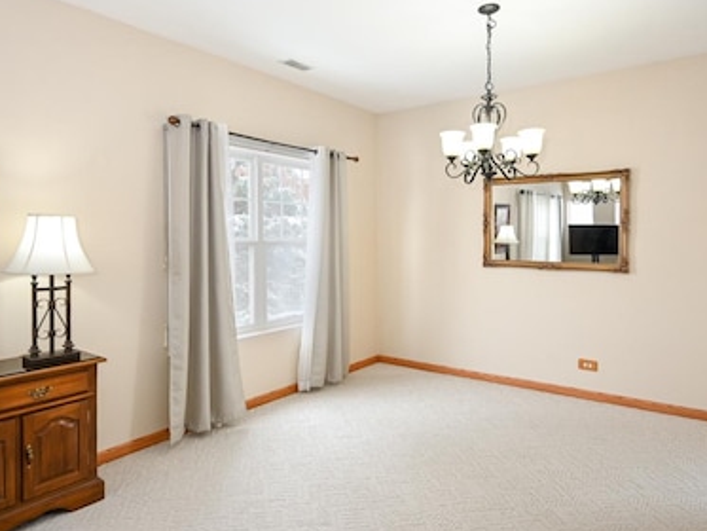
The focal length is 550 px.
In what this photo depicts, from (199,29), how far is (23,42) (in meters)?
1.04

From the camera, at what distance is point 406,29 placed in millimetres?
3479

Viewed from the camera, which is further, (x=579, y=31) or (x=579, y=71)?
(x=579, y=71)

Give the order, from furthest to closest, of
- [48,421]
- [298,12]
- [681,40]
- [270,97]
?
[270,97]
[681,40]
[298,12]
[48,421]

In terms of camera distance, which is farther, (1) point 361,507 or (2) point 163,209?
(2) point 163,209

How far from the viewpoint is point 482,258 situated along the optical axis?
17.1ft

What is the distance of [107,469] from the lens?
3.28 metres

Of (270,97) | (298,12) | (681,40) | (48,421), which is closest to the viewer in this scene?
(48,421)

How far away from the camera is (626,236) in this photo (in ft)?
14.6

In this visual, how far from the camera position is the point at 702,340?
4211 millimetres

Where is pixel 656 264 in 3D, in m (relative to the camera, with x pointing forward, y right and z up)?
(4.35, 2.35, 0.02)

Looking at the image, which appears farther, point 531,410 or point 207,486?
point 531,410

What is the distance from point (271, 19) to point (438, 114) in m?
2.51

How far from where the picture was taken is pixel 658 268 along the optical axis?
434 centimetres

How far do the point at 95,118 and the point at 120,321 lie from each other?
4.17 ft

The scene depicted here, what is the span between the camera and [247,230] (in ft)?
14.6

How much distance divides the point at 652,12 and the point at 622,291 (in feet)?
7.07

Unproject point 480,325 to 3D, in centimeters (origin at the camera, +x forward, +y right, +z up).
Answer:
(527, 119, -55)

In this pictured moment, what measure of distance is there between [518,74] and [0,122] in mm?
3776

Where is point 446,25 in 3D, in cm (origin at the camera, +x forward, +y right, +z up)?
(342, 59, 154)

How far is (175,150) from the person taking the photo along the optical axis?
141 inches

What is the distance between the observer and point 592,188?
4590mm

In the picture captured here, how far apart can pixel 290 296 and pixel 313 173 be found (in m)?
1.13
